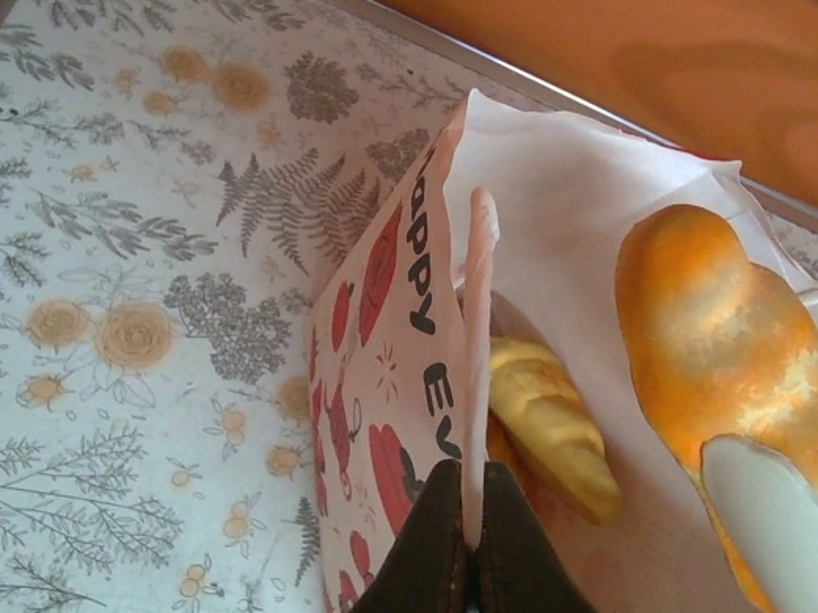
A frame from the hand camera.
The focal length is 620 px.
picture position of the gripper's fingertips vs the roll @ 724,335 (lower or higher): Lower
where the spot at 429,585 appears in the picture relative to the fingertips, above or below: Below
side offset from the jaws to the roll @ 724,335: Right 6.4 centimeters
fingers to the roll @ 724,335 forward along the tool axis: 5.9 centimeters
